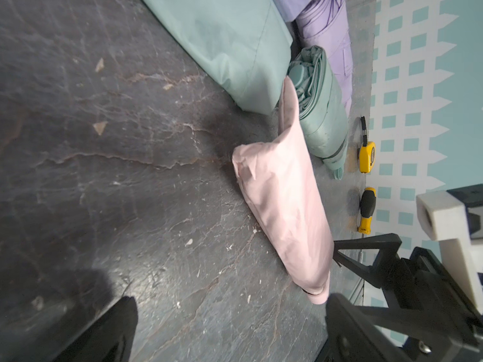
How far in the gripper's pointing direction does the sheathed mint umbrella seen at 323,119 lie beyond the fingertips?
About 14.8 centimetres along the axis.
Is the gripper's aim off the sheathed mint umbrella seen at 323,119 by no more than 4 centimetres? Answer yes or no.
no
